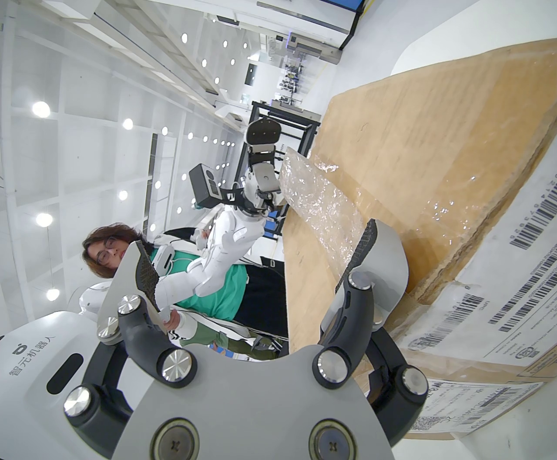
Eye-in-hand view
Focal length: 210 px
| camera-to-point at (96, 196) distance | 3.35 m |
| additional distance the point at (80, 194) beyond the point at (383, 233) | 2.96 m |
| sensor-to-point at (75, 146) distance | 2.76 m |
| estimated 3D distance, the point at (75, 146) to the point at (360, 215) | 3.91 m |
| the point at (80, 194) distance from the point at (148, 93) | 2.21 m |
